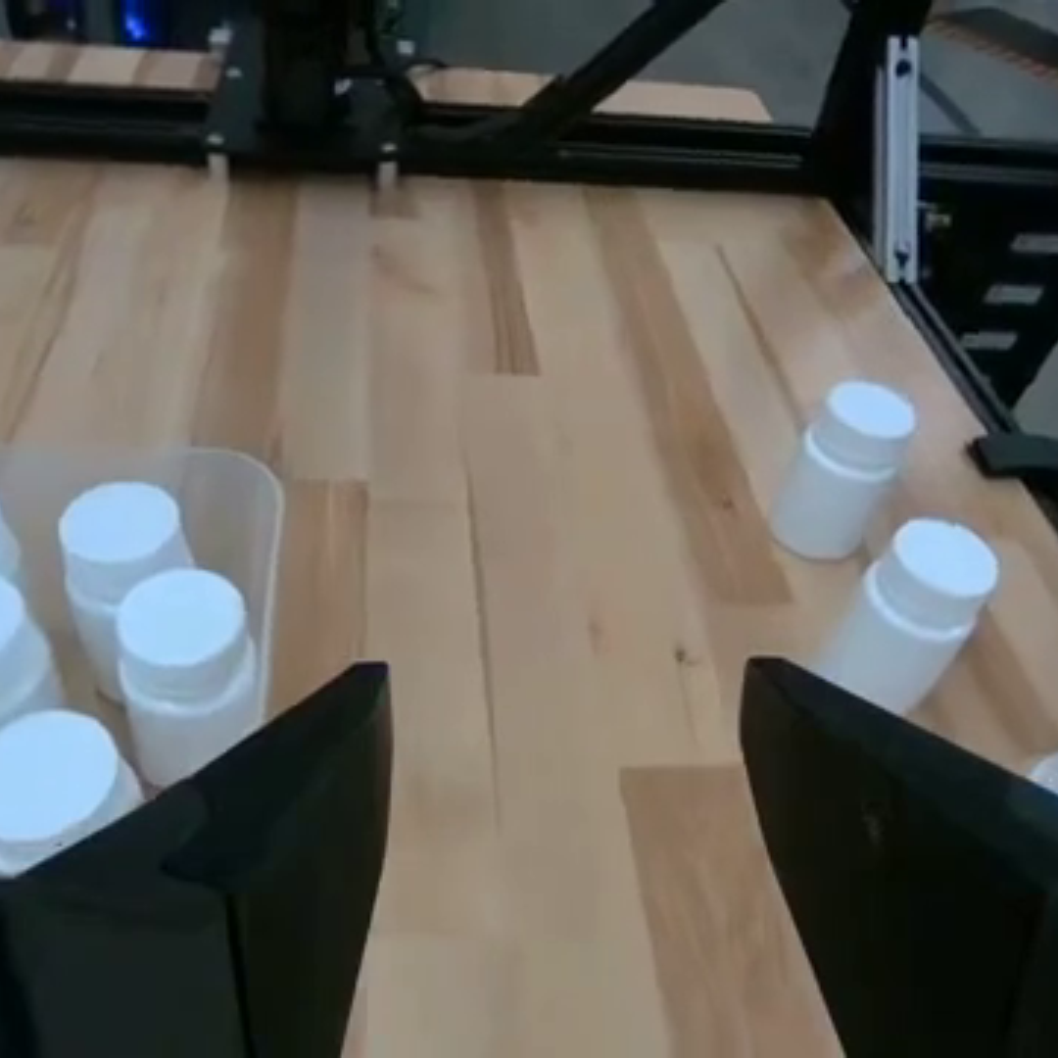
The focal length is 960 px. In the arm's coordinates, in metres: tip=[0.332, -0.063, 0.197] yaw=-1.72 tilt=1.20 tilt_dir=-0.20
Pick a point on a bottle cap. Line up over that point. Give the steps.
Bottle cap: pixel (938, 571)
Where the gripper would land: below the picture
Error right in the picture ≈ 0.153 m
Error up in the picture ≈ 0.160 m
Picture right, in the arm's axes = (cos(yaw), sin(yaw)) = (cos(-1.72), sin(-1.72)) = (-0.149, -0.989)
Picture up, in the arm's axes = (-sin(yaw), cos(yaw)) = (0.989, -0.149)
Move = error right × picture right + error up × picture up = 0.153 × (-0.149, -0.989) + 0.160 × (0.989, -0.149) = (0.135, -0.175) m
New position = tip + move = (0.332, -0.063) + (0.135, -0.175) = (0.467, -0.238) m
Length of the move = √(0.135² + (-0.175)²) = 0.221 m
Lined up before the move (within 0.02 m)? 0.221 ≥ 0.02, so no
